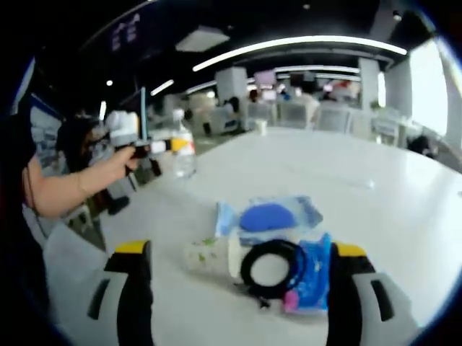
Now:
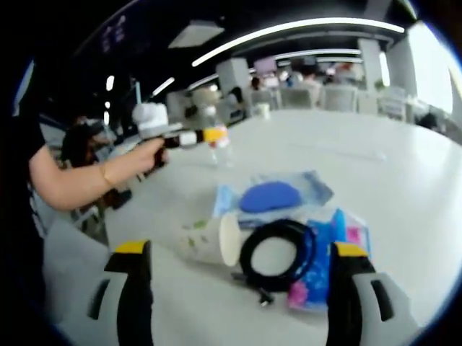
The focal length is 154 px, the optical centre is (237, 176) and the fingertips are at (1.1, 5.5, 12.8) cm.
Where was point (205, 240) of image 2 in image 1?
[214, 256]
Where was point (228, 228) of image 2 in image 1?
[233, 246]
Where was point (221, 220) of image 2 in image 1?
[229, 240]
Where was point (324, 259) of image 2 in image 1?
[312, 273]
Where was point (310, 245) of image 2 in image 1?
[301, 261]
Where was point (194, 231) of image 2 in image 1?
[203, 248]
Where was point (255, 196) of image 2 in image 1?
[253, 216]
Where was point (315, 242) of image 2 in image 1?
[306, 259]
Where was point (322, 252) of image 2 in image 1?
[310, 267]
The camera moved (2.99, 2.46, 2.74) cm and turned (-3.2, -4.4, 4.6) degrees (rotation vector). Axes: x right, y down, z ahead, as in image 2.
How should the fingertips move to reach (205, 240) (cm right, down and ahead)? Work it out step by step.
In image 1: (214, 256)
Lens distortion: small
Corrected for the turn = (214, 256) rotated by (3.2, 4.4, -4.6) degrees = (232, 246)
Shift in x = 232 - 205 = 27 px
Pixels from centre = 232 - 237 = -5 px
Depth = (focal length · move right - pixels from centre · move ahead) / shift = (154 · 2.99 - (-5) · 2.74) / 27 = (460.46 - (-13.7)) / 27 = 474.16 / 27 = 17.6 cm
Right of the camera ≈ -3.9 cm
Down from the camera ≈ 8.0 cm
From the fingertips = (right, down, depth) - fingertips = (-3.9, 8.0, 17.6) - (1.1, 5.5, 12.8) = (-5.0, 2.5, 4.8) cm
Between the fingers? no
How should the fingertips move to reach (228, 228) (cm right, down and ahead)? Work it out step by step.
In image 1: (233, 246)
Lens distortion: small
Corrected for the turn = (233, 246) rotated by (3.2, 4.4, -4.6) degrees = (250, 236)
Shift in x = 250 - 228 = 22 px
Pixels from centre = 250 - 237 = 13 px
Depth = (focal length · move right - pixels from centre · move ahead) / shift = (154 · 2.99 - 13 · 2.74) / 22 = (460.46 - 35.62) / 22 = 424.84 / 22 = 19.3 cm
Right of the camera ≈ -1.1 cm
Down from the camera ≈ 6.9 cm
From the fingertips = (right, down, depth) - fingertips = (-1.1, 6.9, 19.3) - (1.1, 5.5, 12.8) = (-2.2, 1.4, 6.5) cm
Between the fingers? no
